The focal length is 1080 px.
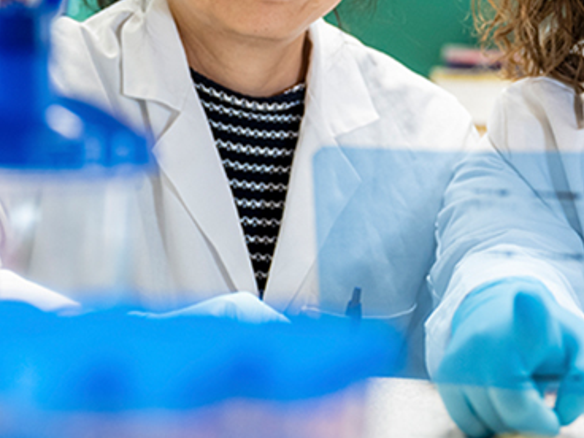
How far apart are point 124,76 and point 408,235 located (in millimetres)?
413

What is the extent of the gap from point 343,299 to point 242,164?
0.38 m

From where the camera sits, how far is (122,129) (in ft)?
1.26

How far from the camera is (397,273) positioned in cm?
103

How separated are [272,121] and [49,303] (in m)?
0.89

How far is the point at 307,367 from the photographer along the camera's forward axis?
0.36m

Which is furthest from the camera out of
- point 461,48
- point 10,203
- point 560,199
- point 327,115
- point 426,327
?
point 461,48

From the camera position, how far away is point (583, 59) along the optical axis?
131 cm

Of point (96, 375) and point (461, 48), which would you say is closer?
point (96, 375)

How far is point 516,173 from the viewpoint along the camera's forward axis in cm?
112

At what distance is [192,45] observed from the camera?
53.2 inches

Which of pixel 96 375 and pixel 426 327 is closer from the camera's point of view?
pixel 96 375

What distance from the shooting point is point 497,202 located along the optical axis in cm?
107

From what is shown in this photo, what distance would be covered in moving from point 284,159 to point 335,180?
0.24 metres

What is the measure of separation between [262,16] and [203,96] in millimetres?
150

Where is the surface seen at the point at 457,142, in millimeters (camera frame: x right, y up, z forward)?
(206, 95, 1327)

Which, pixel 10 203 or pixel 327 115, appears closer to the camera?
pixel 10 203

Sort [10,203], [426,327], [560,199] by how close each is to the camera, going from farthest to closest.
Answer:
[560,199] → [426,327] → [10,203]

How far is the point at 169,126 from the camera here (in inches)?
48.2

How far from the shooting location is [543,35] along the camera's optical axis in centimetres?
136

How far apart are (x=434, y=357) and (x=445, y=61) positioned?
206cm

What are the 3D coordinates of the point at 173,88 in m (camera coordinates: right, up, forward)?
(-0.14, 0.15, 1.25)

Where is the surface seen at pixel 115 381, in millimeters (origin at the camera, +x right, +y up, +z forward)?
(-56, -51, 348)
